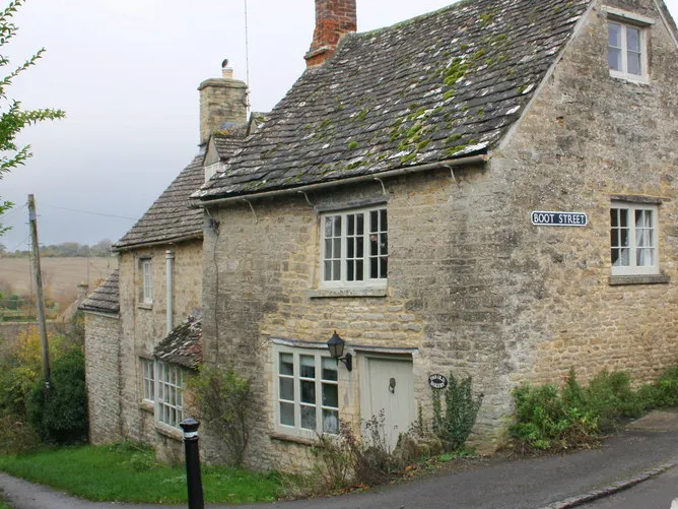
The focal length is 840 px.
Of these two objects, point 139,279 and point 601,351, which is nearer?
point 601,351

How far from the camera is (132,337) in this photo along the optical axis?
24.5 metres

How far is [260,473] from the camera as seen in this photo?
1620 centimetres

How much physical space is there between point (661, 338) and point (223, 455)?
29.2ft

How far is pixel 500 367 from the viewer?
1199cm

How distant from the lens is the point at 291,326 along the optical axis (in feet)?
51.2

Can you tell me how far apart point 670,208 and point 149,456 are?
1450 cm

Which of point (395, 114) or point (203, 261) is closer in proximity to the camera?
point (395, 114)

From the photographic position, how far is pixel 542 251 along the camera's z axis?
1252 centimetres

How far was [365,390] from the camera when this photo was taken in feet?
47.1

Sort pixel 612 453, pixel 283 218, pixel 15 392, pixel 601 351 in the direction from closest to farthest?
1. pixel 612 453
2. pixel 601 351
3. pixel 283 218
4. pixel 15 392

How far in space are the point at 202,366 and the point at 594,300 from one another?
8.41 meters

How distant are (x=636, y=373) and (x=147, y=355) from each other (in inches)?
552

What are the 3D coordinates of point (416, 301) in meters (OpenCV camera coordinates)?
(1.21, 0.73, 13.11)

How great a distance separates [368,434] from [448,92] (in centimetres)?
592

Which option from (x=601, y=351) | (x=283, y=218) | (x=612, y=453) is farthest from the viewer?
(x=283, y=218)

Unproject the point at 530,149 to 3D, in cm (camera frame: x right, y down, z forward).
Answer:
(287, -157, 1248)

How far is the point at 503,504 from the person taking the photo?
9.18 meters

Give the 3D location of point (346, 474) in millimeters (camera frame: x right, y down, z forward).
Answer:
(112, 3121, 11998)

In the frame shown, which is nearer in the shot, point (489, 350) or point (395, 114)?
point (489, 350)

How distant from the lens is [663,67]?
1446cm

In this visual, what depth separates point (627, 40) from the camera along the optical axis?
14.2 m

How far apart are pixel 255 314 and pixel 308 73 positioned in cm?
662
